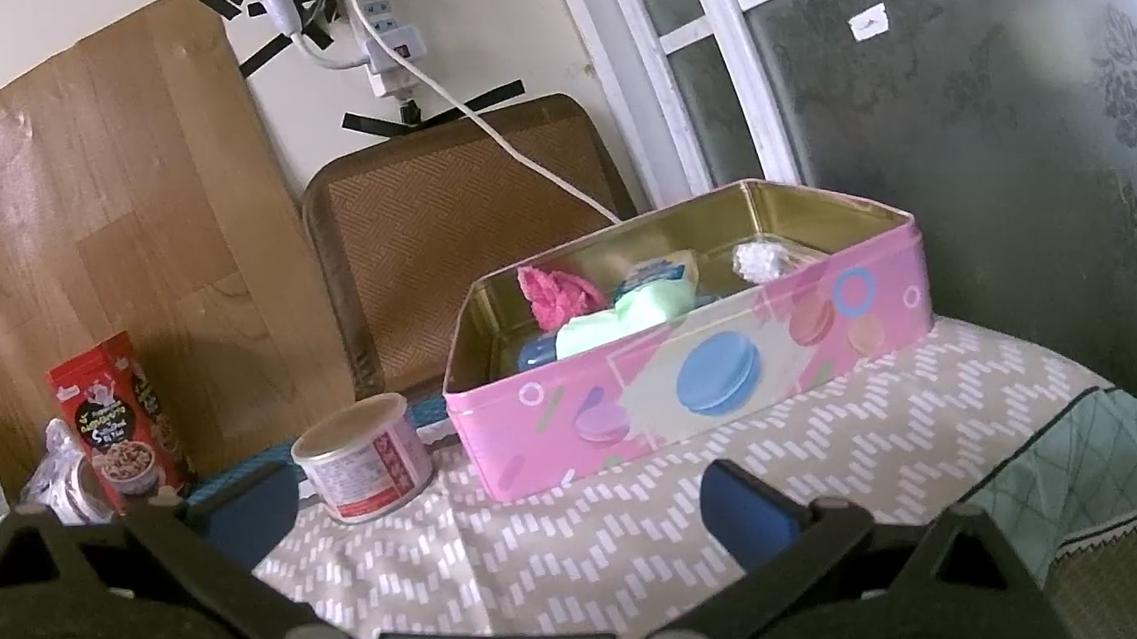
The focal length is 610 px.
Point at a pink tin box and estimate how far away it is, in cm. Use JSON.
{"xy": [679, 399], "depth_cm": 29.9}
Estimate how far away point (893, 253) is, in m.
0.28
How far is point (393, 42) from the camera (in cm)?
57.5
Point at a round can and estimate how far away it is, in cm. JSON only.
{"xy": [365, 466], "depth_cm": 34.7}
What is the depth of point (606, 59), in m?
0.66
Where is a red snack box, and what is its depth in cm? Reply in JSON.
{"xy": [121, 428], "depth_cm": 51.1}
